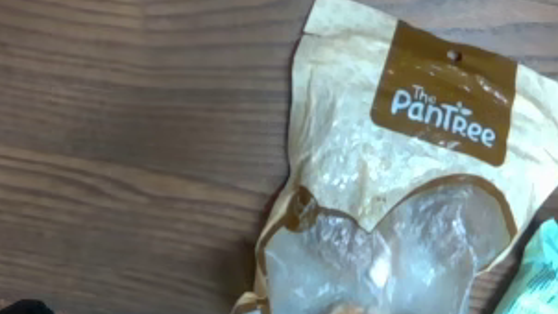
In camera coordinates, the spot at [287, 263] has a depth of two hundred ninety-four millimetres.
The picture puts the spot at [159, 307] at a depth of three hundred twenty-four millimetres.
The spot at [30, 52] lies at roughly three hundred seventeen millimetres from the camera.
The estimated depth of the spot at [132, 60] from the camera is three hundred fifteen millimetres.
